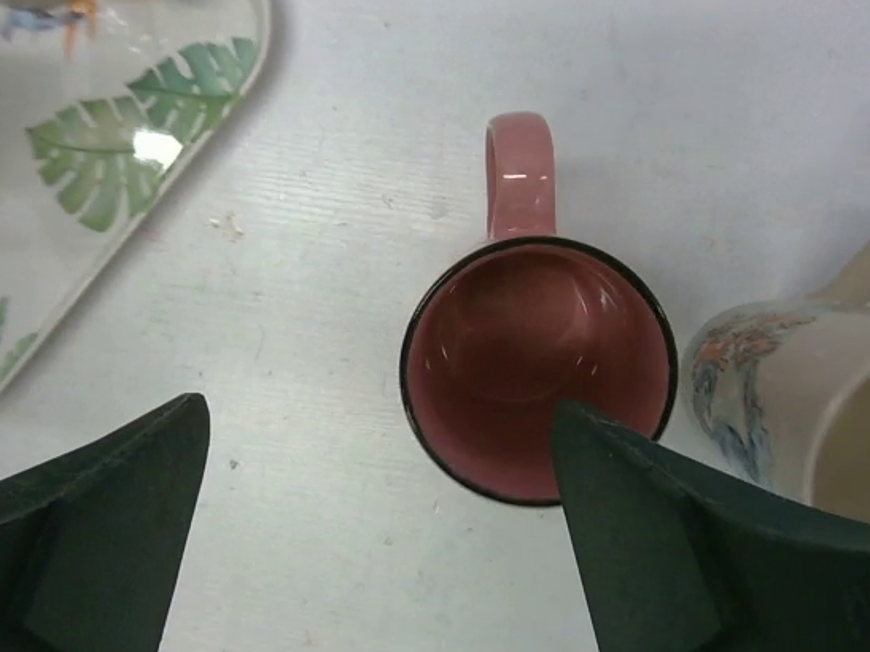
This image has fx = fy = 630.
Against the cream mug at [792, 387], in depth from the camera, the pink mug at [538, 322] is farther.
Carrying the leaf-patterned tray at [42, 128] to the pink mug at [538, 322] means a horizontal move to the right in the frame.
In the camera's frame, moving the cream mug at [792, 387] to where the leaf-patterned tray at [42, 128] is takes 30.4 centimeters left, 12.2 centimeters up and 13.2 centimeters forward.
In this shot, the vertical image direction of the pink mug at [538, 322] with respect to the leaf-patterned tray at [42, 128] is down.
